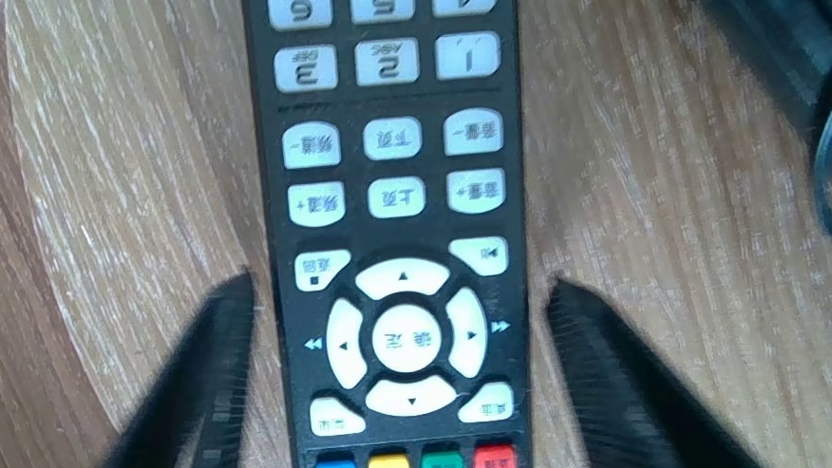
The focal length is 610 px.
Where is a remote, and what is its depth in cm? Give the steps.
Pixel: (398, 153)
Opposite edges: (276, 308), (526, 299)
Size in the image = √((526 − 276)² + (308 − 299)²) = 250 px
Real size ≈ 4.4 cm
Distance from the camera = focal length × real size / size in the image = 610 × 4.4 / 250 = 10.7 cm
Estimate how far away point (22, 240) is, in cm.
23.4
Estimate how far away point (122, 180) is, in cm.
13.8
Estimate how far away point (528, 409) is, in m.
0.11
